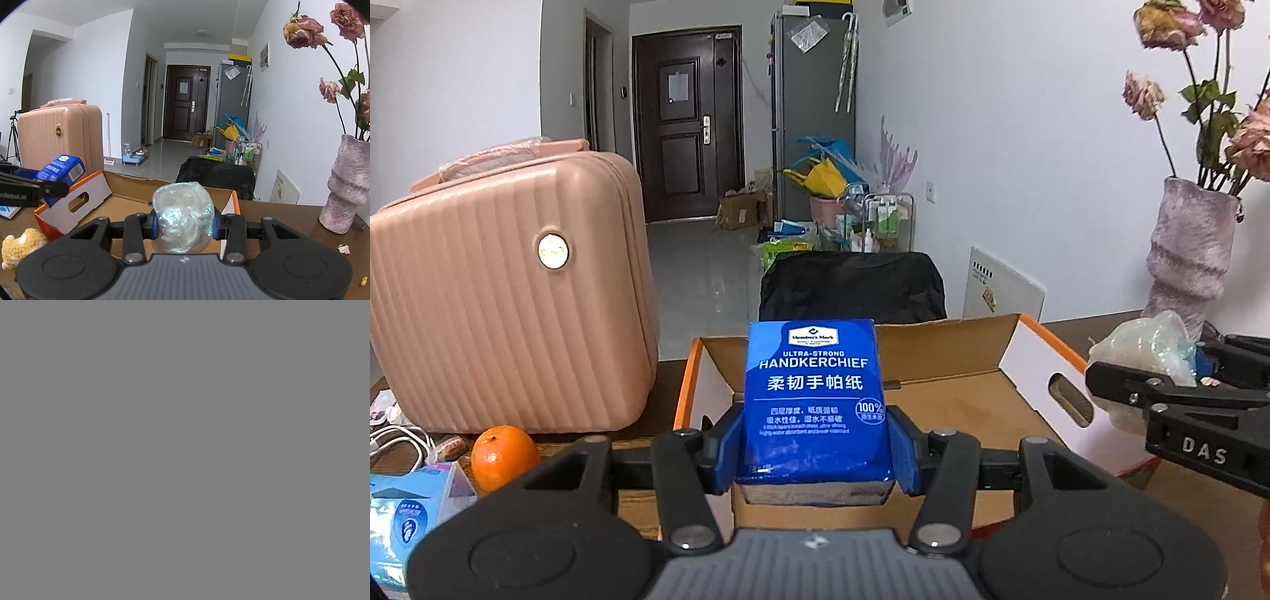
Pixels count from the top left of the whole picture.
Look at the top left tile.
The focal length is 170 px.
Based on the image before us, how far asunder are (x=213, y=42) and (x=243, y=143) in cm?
319.8

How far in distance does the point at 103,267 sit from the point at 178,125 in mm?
4755

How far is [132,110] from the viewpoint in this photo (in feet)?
9.444

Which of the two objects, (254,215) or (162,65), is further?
(162,65)

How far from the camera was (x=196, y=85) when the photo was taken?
4217mm

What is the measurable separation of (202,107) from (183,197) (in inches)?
181.09

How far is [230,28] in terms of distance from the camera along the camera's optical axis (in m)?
2.479

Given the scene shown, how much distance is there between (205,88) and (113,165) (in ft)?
10.047

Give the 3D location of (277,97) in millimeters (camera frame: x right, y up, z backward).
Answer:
(860, 658, -1365)

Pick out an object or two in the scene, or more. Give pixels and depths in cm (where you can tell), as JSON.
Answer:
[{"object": "yellow plush toy", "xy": [21, 247]}, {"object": "pack", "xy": [61, 168], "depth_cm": 17.3}, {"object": "crumpled clear plastic bag", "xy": [183, 217]}]

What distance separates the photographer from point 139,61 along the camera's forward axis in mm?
2648

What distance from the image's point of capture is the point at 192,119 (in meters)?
4.546

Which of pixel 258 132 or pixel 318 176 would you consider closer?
pixel 318 176

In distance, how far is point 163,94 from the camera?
14.313 feet

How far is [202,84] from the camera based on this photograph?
13.727ft

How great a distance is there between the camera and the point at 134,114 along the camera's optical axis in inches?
118.06

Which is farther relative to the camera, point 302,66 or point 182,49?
point 182,49

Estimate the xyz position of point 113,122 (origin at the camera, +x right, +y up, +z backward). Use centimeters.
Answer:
(-116.6, 71.7, -255.4)
